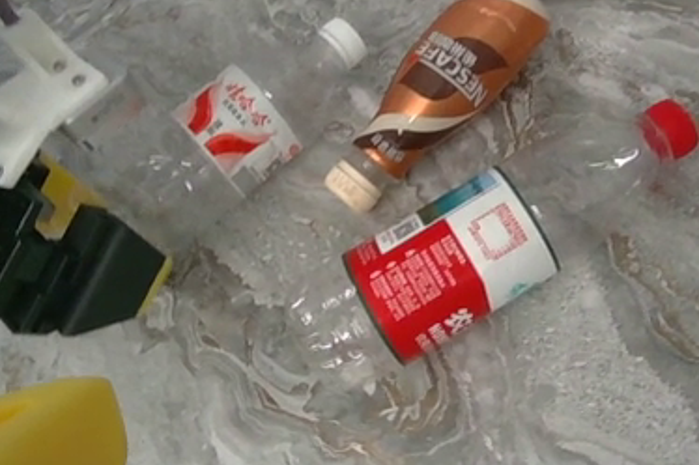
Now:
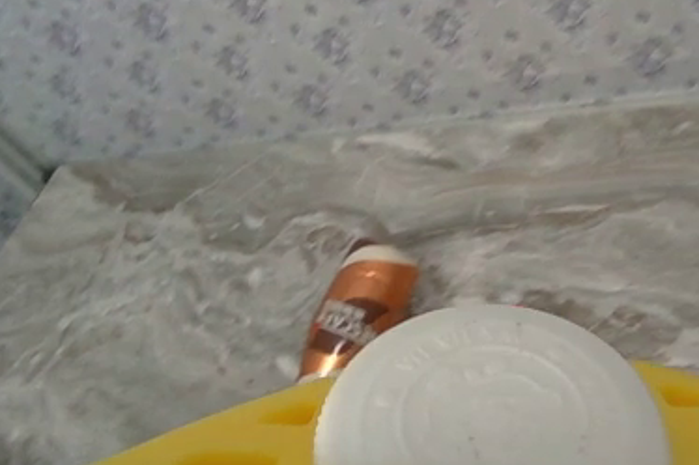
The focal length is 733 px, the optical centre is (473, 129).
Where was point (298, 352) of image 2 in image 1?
[379, 86]
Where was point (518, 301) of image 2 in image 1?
[664, 99]
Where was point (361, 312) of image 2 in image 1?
[472, 58]
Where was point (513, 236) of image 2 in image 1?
[672, 21]
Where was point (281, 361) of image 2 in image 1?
[356, 92]
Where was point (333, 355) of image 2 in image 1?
[426, 99]
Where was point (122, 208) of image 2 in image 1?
out of view
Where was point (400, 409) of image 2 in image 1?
moved
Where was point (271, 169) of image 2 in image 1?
out of view
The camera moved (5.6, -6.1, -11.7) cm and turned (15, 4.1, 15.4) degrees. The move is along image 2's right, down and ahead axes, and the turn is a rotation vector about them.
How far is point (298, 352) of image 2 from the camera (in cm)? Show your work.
Same point in image 1: (379, 86)
Lens distortion: small
With the camera's turn undone = (379, 86) rotated by (-15, -4.1, -15.4) degrees = (341, 314)
Parallax in x = 341 - 298 = 43 px
Pixels from centre = 341 - 473 = -132 px
Depth = (focal length × move right - pixels from centre × move ahead) / parallax = (733 × 5.6 - (-132) × (-11.7)) / 43 = (4104.8 - 1544.4) / 43 = 2560.4 / 43 = 59.5 cm
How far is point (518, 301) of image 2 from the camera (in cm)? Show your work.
Same point in image 1: (664, 99)
Lens distortion: small
With the camera's turn undone = (664, 99) rotated by (-15, -4.1, -15.4) degrees = (623, 247)
Parallax in x = 623 - 518 = 105 px
Pixels from centre = 623 - 473 = 150 px
Depth = (focal length × move right - pixels from centre × move ahead) / parallax = (733 × 5.6 - 150 × (-11.7)) / 105 = (4104.8 - (-1755)) / 105 = 5859.8 / 105 = 55.8 cm
